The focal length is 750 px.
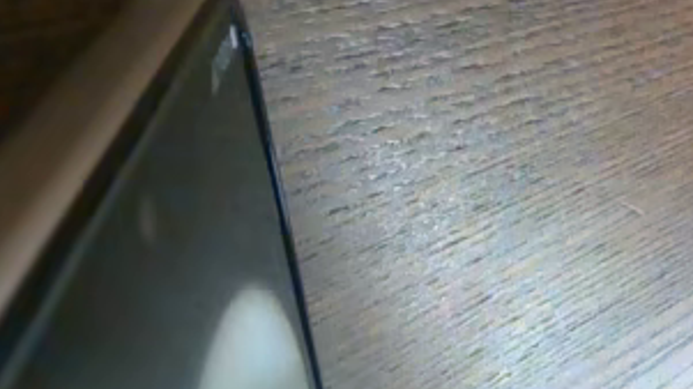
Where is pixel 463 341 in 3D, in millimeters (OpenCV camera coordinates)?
(20, 25, 127)

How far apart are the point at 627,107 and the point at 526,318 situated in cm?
4.3

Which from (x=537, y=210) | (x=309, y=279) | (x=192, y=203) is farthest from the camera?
(x=537, y=210)

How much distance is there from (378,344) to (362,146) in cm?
3.3

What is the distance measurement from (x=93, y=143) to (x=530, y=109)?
71mm

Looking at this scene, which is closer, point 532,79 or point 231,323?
point 231,323

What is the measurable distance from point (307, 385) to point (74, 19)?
59mm

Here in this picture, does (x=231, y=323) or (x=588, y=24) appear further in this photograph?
(x=588, y=24)

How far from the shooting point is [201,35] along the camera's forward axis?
0.07 m

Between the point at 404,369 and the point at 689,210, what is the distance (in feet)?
0.27

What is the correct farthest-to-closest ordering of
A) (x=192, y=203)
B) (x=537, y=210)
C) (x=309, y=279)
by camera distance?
(x=537, y=210) > (x=309, y=279) > (x=192, y=203)

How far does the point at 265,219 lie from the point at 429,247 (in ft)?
0.10

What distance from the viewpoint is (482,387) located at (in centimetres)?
13.6

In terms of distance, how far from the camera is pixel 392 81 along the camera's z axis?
9.8cm

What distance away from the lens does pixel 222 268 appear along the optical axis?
8.6 cm

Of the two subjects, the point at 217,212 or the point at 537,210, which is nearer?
the point at 217,212

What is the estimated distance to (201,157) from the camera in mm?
79

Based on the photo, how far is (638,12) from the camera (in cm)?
12.5

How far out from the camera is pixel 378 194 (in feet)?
0.34

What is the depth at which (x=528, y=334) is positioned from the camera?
0.14m

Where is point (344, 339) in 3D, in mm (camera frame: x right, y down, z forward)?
(0, 21, 109)

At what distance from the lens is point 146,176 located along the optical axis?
7.2 cm

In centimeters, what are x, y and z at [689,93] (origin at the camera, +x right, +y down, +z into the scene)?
(6.7, -2.0, 14.4)
